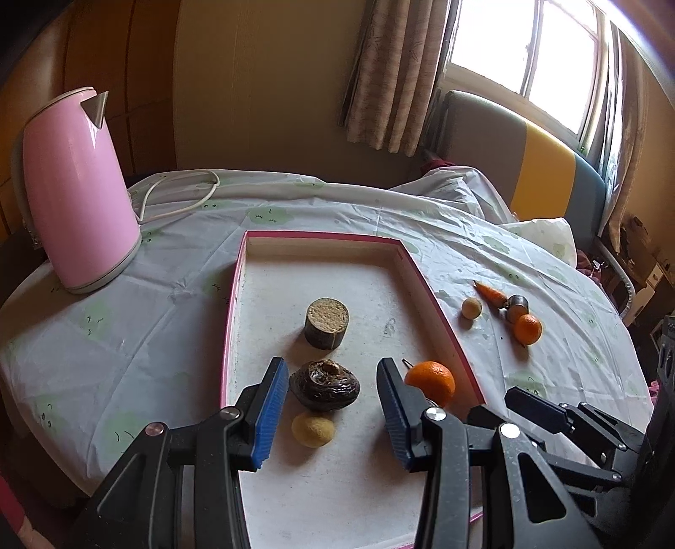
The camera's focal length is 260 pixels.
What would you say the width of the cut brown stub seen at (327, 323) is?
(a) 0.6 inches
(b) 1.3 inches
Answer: (b)
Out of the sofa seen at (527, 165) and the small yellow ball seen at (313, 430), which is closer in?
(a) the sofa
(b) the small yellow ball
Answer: (b)
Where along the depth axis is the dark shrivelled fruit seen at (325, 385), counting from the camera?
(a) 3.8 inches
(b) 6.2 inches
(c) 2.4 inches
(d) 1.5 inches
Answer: (b)
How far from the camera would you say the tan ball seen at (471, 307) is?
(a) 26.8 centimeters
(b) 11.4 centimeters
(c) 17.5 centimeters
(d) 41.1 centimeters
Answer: (a)
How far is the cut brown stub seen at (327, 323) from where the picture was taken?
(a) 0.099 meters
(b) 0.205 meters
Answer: (b)
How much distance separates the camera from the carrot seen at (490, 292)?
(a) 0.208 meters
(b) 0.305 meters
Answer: (b)
